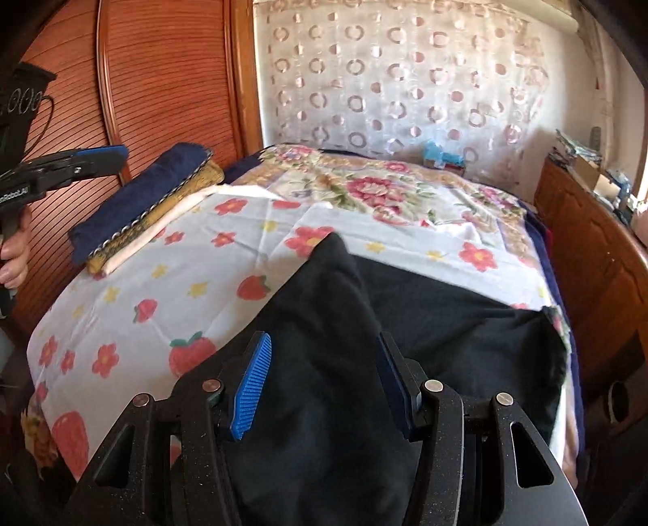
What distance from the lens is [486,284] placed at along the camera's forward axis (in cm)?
25.1

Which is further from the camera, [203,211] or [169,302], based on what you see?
[203,211]

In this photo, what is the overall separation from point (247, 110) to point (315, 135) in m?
0.612

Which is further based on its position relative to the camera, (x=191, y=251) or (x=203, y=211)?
(x=203, y=211)

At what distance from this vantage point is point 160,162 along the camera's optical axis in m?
0.357

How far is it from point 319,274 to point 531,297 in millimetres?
265

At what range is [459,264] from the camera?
275mm

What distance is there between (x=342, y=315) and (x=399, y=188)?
3.099 ft

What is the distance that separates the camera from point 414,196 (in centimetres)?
94.4

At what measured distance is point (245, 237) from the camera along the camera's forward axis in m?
0.327

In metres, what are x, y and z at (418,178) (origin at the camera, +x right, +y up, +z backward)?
(0.459, 0.461, -1.081)

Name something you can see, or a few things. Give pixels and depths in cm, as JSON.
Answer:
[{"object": "small blue box", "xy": [444, 158], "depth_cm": 147.4}, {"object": "black garment", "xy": [425, 324], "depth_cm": 20.5}]

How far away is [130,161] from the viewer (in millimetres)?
645

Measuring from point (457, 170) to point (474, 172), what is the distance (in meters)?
0.233

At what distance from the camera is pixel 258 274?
0.901 feet

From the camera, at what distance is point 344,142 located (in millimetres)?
1805

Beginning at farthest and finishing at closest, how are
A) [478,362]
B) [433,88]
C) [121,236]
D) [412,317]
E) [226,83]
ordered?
1. [433,88]
2. [226,83]
3. [121,236]
4. [412,317]
5. [478,362]

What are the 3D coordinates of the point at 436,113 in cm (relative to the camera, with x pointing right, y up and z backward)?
(81.0, 114.2, -138.1)
